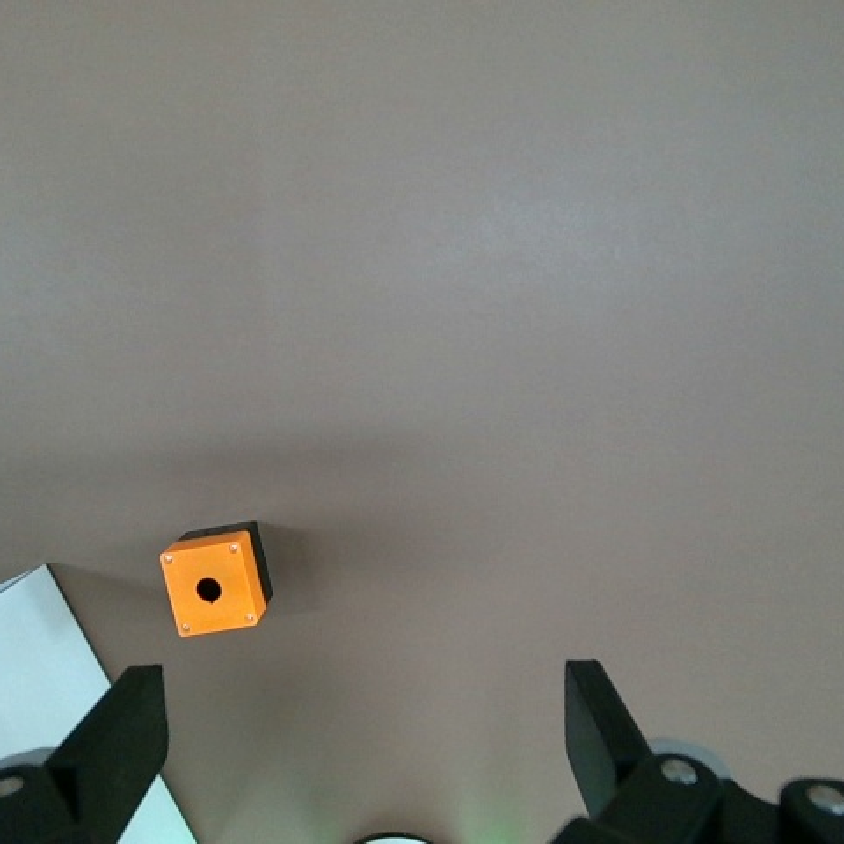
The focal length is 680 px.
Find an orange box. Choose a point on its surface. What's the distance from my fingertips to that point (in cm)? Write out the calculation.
Where the fingertips would meet: pixel (365, 672), depth ≈ 16.4 cm
Orange box: pixel (217, 575), depth ≈ 58.5 cm
Forward = object depth - fingertip depth = 58.5 - 16.4 = 42.1 cm
Right of the fingertips ≈ -15.6 cm
Down from the fingertips ≈ 7.0 cm
Distance = √(forward² + right² + down²) = √(42.1² + (-15.6)² + 7.0²) = 45.4 cm
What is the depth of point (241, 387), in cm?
62.4
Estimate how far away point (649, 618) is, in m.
0.647
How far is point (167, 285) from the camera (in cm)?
61.2
